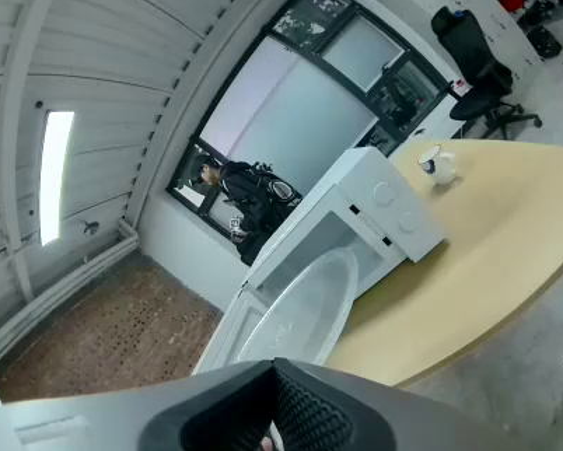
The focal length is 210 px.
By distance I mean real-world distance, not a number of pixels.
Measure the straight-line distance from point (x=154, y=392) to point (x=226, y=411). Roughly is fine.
3 centimetres
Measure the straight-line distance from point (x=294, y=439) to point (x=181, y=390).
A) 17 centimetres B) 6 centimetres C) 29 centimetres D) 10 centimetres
B)
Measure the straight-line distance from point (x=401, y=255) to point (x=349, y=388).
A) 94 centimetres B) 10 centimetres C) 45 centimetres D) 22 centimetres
C)
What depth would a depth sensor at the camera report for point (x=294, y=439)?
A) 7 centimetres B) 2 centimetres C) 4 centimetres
A)
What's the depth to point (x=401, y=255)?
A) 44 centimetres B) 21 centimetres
A)
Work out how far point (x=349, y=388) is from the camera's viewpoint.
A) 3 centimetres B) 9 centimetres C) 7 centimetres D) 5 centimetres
C)
